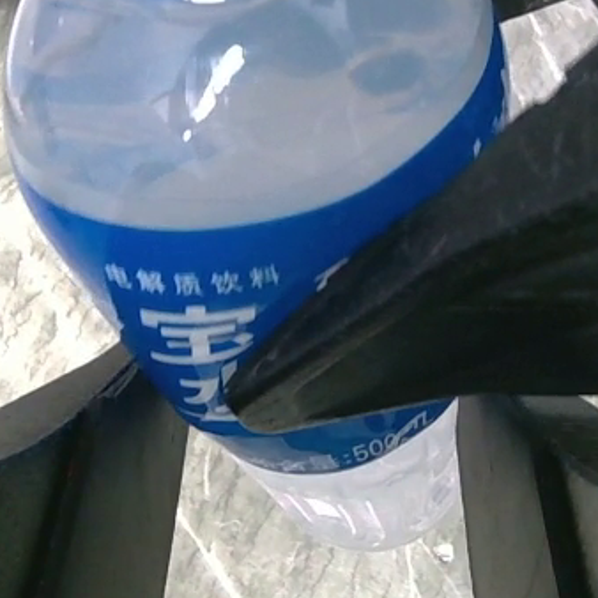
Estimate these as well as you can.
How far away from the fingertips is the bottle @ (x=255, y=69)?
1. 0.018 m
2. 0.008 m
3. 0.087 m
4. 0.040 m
3.
